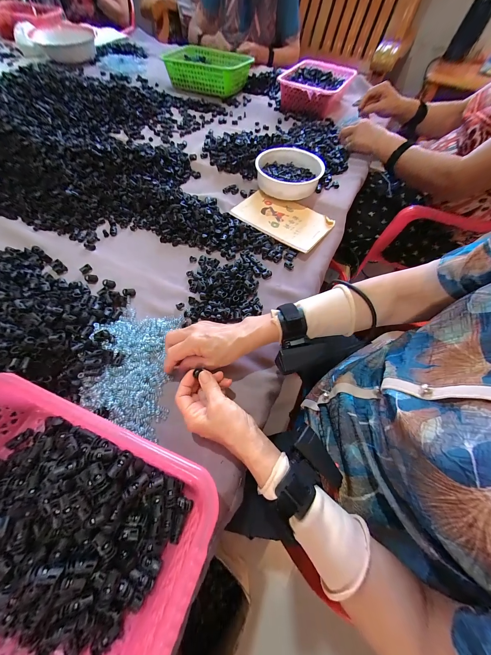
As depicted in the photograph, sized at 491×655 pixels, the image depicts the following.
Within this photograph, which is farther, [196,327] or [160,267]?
[160,267]

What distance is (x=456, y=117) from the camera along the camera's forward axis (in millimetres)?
782

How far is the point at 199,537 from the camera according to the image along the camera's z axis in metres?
0.198

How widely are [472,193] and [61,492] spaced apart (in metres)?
1.011

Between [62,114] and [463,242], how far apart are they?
1.186m

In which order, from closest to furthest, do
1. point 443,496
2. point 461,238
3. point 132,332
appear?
point 443,496 < point 132,332 < point 461,238

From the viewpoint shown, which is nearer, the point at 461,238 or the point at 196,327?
the point at 196,327

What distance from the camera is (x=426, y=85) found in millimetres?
1586

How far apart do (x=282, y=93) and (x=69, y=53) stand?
3.051ft

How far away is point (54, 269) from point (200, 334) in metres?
0.345

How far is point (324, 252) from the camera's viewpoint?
1.603ft

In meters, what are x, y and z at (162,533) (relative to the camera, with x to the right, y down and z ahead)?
(-0.090, 0.222, 0.243)

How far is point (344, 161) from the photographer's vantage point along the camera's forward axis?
638 mm

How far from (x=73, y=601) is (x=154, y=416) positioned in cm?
17.3

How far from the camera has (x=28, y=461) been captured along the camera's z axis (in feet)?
0.842

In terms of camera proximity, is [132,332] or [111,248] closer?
[132,332]

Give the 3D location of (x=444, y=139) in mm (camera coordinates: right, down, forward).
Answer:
(595, -563, 672)

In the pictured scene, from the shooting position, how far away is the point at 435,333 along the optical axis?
0.242m

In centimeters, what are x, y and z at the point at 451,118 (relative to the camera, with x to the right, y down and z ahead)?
(72.3, -73.2, 78.7)

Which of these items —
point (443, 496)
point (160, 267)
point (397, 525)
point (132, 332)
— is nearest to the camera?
point (443, 496)

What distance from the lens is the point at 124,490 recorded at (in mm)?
235

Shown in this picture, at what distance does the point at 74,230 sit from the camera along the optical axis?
47.6cm

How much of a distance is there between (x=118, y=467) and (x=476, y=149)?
3.025ft
